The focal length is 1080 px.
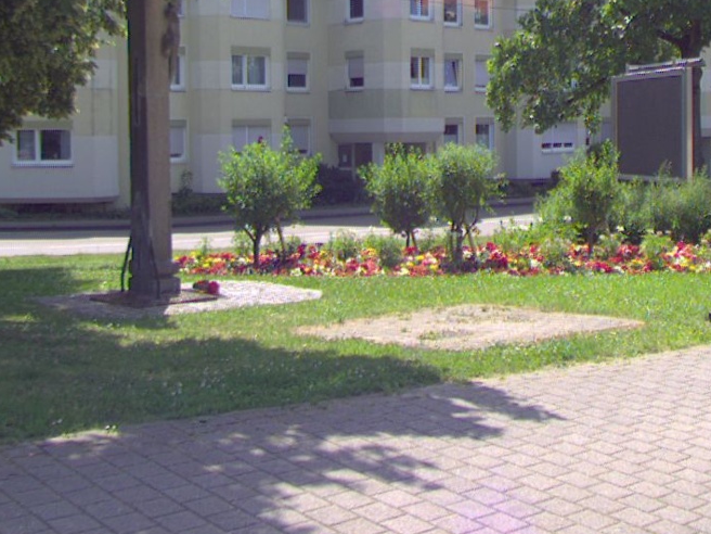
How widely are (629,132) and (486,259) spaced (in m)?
7.84

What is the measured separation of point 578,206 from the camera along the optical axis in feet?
48.9

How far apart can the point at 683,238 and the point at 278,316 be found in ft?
30.6

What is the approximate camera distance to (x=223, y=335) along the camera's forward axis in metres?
7.85

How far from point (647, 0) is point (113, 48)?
23.1 metres

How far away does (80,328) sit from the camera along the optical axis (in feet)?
26.9

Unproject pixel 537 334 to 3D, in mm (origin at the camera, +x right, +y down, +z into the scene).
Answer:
(1317, 468, 7795)

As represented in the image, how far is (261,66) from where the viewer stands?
138 ft

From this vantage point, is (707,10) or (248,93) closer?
(707,10)

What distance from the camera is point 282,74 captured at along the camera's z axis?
42.5 metres

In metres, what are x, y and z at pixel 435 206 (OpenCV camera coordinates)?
(1.06, -0.77, 14.10)

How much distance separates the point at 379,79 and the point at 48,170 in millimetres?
13228

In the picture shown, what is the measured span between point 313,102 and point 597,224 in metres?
31.2

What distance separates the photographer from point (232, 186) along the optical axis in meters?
14.9

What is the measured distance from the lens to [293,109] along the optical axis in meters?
44.4

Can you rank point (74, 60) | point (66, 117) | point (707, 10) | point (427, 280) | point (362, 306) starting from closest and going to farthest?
point (362, 306) → point (427, 280) → point (74, 60) → point (66, 117) → point (707, 10)

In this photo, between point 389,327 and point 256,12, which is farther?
point 256,12

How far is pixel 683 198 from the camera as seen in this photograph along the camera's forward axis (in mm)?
16900

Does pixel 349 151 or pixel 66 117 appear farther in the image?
pixel 349 151

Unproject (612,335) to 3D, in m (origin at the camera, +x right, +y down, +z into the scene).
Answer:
(1.83, 0.47, 7.64)

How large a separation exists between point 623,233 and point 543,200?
1452mm

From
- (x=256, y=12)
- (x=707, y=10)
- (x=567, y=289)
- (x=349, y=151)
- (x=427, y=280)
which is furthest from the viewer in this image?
(x=349, y=151)

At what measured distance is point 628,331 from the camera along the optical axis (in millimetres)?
7814
